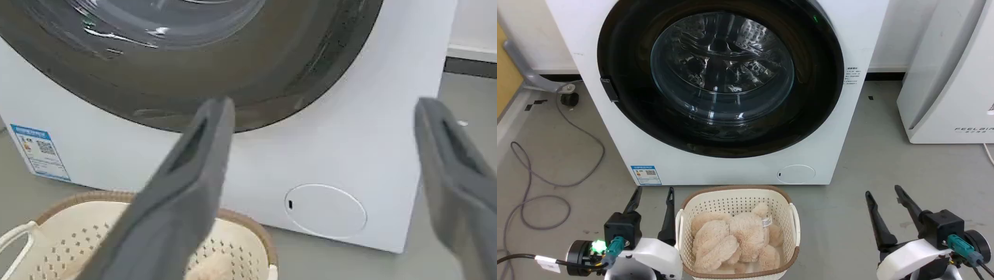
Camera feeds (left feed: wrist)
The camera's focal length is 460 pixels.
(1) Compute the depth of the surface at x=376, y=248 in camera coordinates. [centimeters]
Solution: 65.8
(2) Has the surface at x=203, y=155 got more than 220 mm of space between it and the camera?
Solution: no
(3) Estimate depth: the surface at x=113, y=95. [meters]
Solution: 0.568
